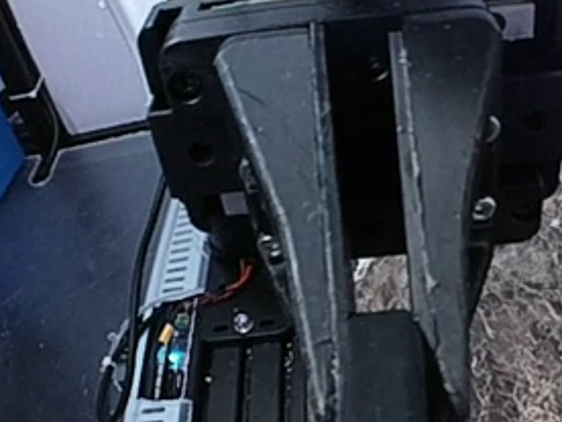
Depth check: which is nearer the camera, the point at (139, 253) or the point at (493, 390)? The point at (493, 390).
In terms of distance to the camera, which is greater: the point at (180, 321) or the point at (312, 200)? The point at (180, 321).
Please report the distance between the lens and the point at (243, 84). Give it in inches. 5 inches.
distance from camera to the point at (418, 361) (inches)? 4 inches.
